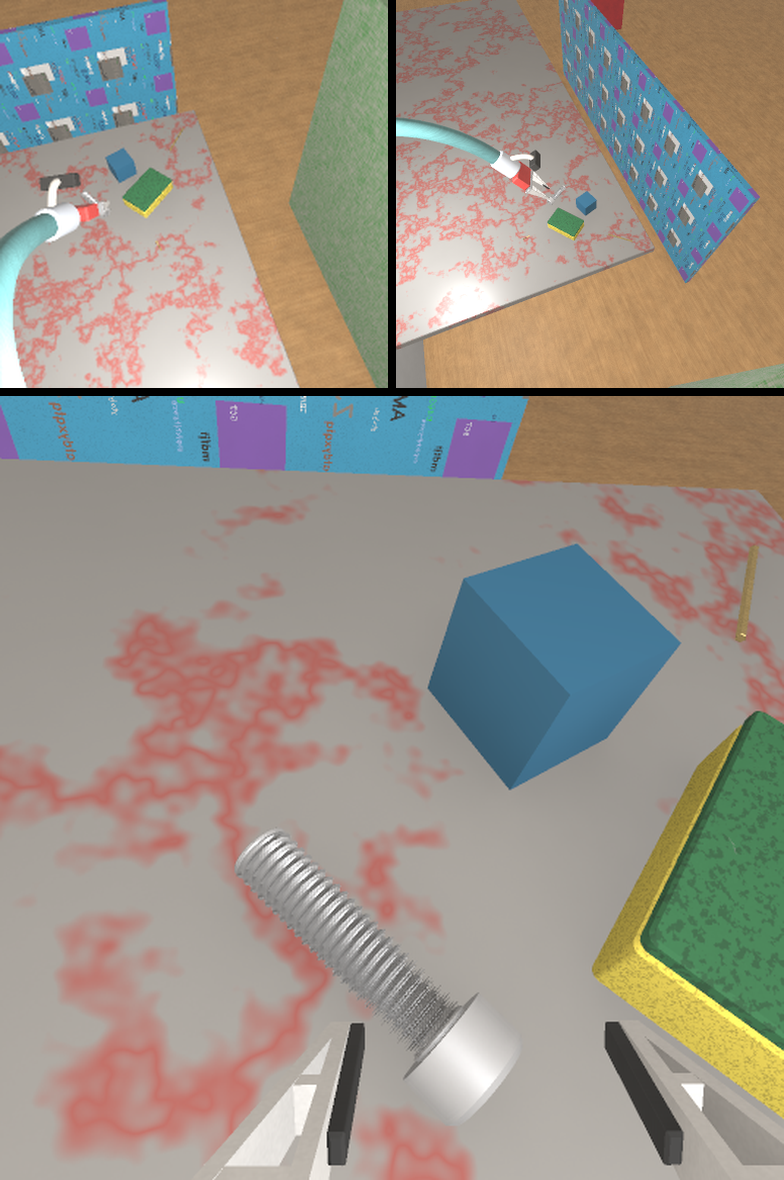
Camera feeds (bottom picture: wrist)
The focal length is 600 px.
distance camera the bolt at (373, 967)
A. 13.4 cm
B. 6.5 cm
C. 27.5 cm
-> A. 13.4 cm
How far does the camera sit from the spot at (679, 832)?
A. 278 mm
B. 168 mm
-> B. 168 mm
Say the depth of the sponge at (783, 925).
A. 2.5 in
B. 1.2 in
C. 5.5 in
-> C. 5.5 in
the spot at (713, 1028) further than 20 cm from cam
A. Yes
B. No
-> B. No
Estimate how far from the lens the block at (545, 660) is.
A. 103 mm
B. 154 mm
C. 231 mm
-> B. 154 mm
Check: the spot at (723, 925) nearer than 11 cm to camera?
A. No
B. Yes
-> A. No
